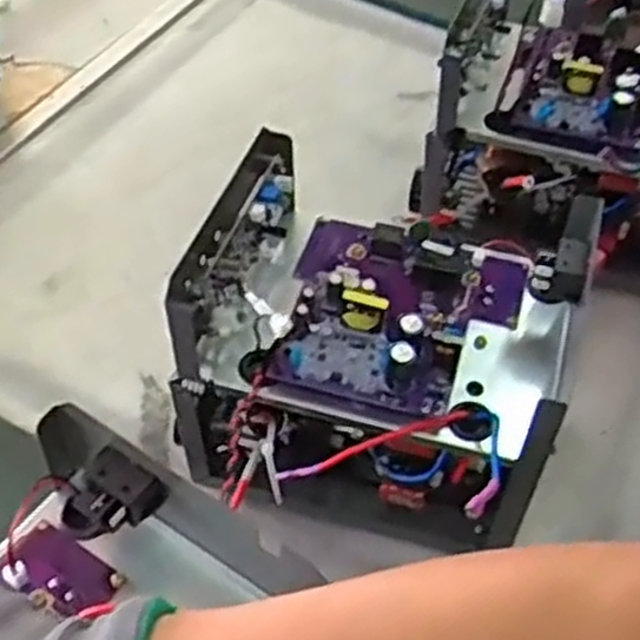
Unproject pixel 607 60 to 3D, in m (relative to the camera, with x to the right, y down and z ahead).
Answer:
(0.210, -0.189, 0.683)

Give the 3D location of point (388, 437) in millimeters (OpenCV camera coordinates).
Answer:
(37, 64, 506)

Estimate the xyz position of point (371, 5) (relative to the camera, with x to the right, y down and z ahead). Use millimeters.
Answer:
(52, -314, 940)

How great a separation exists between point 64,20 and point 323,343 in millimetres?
583

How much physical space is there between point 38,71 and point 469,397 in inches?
22.82

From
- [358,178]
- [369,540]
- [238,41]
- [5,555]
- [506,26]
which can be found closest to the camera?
[5,555]

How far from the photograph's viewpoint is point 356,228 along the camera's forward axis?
22.91 inches

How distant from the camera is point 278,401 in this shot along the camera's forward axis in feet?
1.70

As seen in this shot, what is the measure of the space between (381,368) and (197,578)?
0.14 metres

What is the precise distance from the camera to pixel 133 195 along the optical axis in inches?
30.89

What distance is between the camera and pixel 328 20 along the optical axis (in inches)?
37.86

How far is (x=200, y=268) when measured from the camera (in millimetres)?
509

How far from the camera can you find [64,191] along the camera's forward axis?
79.5 centimetres

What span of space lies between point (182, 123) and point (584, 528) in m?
0.49

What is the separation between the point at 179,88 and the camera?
0.87 meters

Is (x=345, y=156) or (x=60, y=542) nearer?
(x=60, y=542)

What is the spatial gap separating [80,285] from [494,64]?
0.36 meters

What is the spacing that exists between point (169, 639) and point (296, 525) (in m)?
0.29

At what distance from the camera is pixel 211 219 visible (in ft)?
1.71

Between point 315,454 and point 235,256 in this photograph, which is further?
point 315,454

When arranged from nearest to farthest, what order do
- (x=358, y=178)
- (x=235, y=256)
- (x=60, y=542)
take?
(x=60, y=542), (x=235, y=256), (x=358, y=178)

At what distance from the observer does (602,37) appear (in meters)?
0.69

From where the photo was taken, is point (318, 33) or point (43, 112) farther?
point (318, 33)
